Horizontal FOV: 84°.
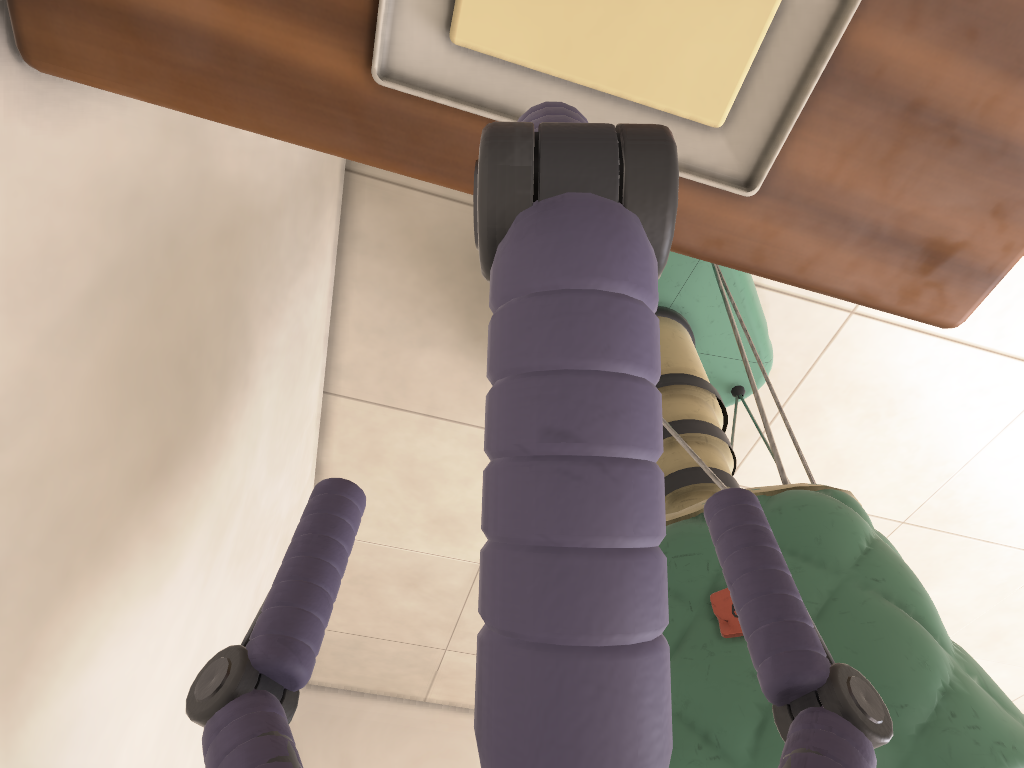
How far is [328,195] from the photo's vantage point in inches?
41.11

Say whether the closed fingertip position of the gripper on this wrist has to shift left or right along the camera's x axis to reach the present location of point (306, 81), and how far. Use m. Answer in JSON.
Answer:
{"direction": "left", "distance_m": 0.116}

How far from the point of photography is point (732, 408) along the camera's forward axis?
146.2cm

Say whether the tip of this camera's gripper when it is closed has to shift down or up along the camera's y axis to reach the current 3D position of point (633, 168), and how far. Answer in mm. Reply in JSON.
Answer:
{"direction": "up", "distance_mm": 23}

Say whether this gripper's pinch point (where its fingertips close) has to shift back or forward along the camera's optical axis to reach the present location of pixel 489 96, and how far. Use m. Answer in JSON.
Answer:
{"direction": "forward", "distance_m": 0.174}

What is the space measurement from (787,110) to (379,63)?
8.51 inches

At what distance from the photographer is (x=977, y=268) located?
360 millimetres

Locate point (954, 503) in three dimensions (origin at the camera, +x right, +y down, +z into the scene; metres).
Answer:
(1.283, 0.346, 1.652)

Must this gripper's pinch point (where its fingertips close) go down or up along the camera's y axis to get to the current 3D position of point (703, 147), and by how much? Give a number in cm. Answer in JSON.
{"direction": "up", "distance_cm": 13.8}

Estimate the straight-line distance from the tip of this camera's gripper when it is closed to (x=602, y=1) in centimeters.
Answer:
23.7

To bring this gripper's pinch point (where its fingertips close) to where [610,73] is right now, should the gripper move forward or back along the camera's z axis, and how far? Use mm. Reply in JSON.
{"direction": "forward", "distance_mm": 158}

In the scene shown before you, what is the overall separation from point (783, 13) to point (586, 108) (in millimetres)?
102

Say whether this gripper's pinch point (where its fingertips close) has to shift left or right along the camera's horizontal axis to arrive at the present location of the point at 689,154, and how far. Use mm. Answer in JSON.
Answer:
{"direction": "right", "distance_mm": 94}

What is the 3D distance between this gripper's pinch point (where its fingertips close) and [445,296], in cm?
118.6

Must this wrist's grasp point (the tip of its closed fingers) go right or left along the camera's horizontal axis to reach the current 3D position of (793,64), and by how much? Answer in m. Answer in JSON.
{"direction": "right", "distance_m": 0.138}

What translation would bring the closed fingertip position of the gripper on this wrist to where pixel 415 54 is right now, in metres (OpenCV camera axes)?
(-0.056, -0.176, 0.163)

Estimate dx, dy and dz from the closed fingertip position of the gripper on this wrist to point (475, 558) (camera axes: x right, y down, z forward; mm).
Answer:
(-126, 566, 1736)

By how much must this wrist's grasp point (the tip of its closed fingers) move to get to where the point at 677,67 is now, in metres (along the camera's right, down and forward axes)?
(0.077, -0.165, 0.156)

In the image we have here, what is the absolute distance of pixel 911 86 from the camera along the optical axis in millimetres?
300
